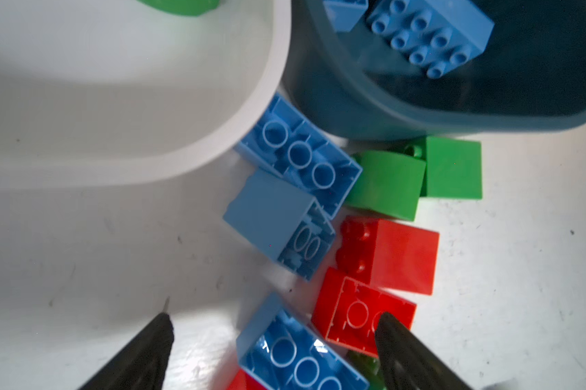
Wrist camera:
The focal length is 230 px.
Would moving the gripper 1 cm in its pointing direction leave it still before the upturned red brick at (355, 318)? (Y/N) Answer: Y
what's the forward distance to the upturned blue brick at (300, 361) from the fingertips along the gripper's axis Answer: The upturned blue brick at (300, 361) is 0.5 cm ahead.
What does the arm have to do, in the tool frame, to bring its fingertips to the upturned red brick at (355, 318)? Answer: Using the gripper's own axes, the move from the fingertips to the upturned red brick at (355, 318) is 4.5 cm to the right, 2.5 cm down and 2.0 cm forward.
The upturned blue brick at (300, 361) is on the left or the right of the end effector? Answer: Right, no doubt.
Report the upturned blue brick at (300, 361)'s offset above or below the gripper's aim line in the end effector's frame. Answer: The up/down move of the end effector in its own frame that lines it up with the upturned blue brick at (300, 361) is 3.4 cm down.
